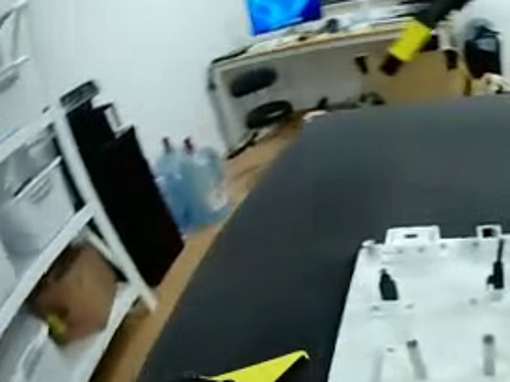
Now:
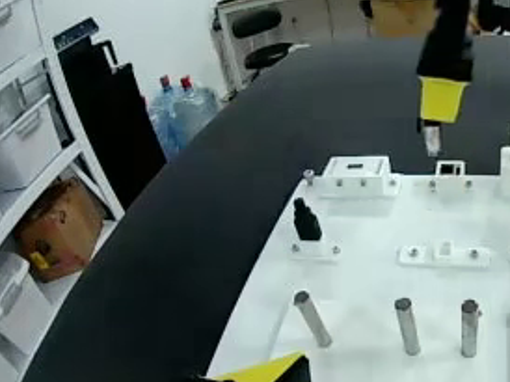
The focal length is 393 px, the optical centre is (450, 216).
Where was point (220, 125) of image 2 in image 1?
[262, 197]
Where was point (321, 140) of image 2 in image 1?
[367, 210]
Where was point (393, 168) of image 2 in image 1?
[442, 234]
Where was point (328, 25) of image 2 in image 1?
[321, 80]
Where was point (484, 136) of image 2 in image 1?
[507, 198]
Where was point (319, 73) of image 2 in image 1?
[343, 142]
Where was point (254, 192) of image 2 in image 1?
[319, 260]
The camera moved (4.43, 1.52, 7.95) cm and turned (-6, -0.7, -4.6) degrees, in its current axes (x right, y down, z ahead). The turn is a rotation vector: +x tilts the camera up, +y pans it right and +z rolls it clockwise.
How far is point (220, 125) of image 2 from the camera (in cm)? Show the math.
In image 1: (262, 197)
Lens distortion: too large to triangulate
Depth by eye ≈ 46.7 cm
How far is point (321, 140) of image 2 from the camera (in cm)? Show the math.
In image 1: (367, 210)
Lens distortion: too large to triangulate
Depth by eye ≈ 40.5 cm
